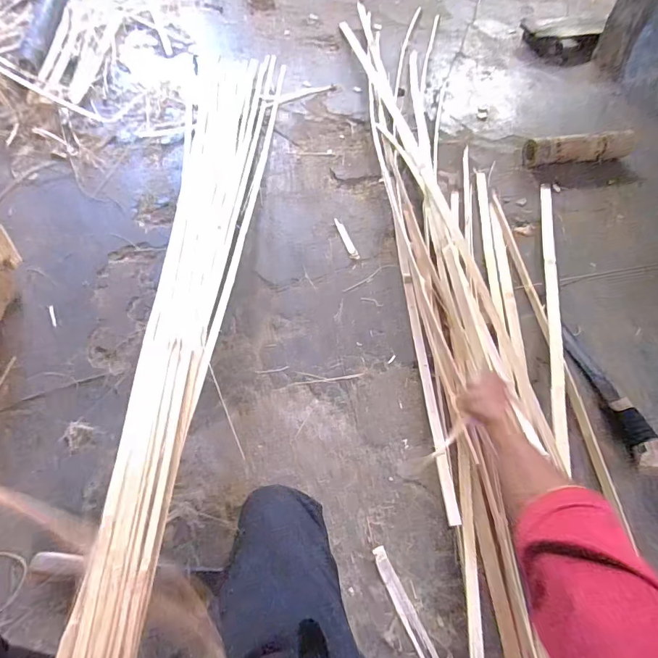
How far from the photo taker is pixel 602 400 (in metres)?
0.843

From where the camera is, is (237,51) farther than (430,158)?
Yes

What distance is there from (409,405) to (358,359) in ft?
0.464

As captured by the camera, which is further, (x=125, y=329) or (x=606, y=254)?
(x=606, y=254)

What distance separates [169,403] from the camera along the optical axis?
603mm

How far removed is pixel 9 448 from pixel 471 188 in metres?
1.193

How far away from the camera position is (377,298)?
975 mm

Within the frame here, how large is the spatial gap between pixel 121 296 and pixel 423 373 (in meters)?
0.686

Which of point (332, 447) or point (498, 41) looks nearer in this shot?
point (332, 447)

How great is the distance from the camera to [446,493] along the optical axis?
0.732m

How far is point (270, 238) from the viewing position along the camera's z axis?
3.418ft

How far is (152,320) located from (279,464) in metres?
0.340

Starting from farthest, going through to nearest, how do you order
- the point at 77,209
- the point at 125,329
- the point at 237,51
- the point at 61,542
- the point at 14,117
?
1. the point at 237,51
2. the point at 14,117
3. the point at 77,209
4. the point at 125,329
5. the point at 61,542

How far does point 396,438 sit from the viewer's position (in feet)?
2.647

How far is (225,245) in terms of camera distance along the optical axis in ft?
3.004

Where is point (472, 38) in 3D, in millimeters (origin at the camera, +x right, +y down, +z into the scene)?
(540, -1090, 1588)

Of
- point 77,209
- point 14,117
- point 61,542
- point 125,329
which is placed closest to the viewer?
point 61,542

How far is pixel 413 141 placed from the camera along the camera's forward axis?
46.88 inches

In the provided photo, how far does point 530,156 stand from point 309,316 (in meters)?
0.815

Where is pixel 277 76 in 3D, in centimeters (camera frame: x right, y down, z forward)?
(-17.0, -83.9, 140.4)

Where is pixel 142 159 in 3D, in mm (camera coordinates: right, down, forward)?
(-515, -467, 1167)

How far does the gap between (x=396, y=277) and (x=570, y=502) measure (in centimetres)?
71.1

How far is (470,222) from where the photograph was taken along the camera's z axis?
1.100 metres
